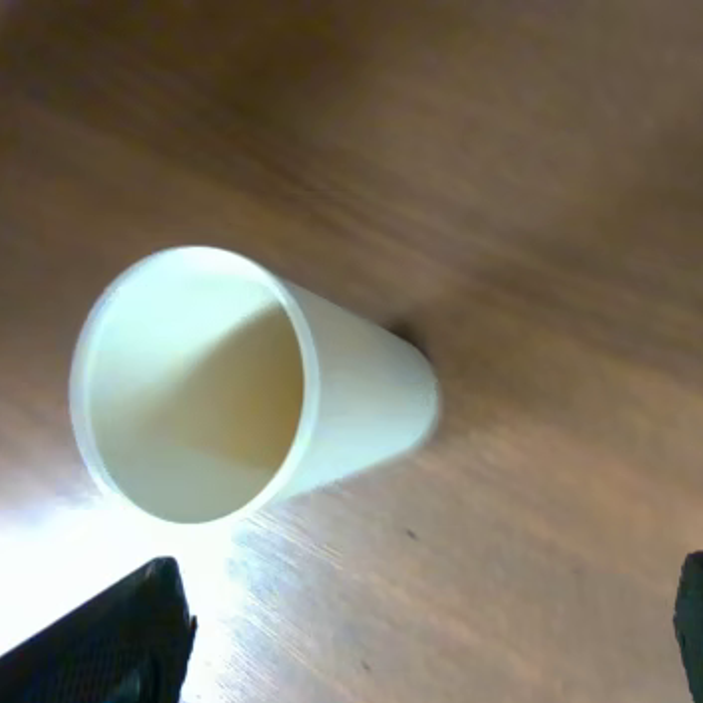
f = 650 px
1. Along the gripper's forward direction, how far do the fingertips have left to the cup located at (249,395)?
183 millimetres.
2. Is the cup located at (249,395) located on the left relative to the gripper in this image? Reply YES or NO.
YES.
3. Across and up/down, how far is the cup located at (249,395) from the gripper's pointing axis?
Left by 85 millimetres; down by 70 millimetres.
